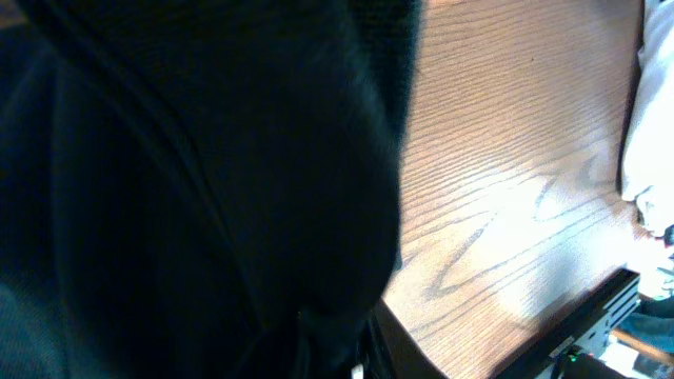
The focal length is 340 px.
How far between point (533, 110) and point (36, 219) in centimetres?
36.6

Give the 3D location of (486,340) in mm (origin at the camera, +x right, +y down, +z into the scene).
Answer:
(154, 158, 359)

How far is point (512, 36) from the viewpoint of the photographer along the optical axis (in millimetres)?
279

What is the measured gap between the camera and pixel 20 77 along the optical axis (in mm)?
144

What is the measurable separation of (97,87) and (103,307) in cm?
10.9

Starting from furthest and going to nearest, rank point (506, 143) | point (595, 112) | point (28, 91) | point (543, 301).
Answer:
point (543, 301), point (595, 112), point (506, 143), point (28, 91)

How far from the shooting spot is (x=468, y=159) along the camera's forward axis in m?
0.284

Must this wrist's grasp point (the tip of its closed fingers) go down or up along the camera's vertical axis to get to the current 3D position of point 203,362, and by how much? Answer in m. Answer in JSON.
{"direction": "down", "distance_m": 0.069}

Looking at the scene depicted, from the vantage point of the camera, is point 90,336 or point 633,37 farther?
point 633,37

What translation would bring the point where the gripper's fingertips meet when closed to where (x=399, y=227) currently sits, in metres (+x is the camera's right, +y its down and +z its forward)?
(0.046, -0.005, 0.165)

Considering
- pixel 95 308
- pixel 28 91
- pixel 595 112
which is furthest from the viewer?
pixel 595 112

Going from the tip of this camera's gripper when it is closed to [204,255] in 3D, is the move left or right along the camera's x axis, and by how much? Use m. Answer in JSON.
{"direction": "left", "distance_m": 0.074}

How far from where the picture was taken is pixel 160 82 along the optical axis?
163 mm

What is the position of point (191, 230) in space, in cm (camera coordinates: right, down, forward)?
(-8.0, 2.1, 18.4)

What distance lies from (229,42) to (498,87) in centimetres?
22.1

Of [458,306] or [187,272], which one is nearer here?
[187,272]

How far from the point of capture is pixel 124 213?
170 mm

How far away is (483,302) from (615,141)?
0.261m

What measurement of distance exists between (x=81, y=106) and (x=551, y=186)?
1.301 feet

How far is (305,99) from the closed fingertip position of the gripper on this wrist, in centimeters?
12.0

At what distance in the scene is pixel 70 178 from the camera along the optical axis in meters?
0.158

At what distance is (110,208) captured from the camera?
0.167m

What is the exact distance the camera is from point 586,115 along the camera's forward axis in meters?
0.360

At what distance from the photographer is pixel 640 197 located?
437mm

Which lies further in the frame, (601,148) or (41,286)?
(601,148)

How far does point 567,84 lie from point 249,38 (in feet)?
1.030

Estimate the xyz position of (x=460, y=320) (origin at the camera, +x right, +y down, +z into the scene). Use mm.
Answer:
(117, 125, 329)
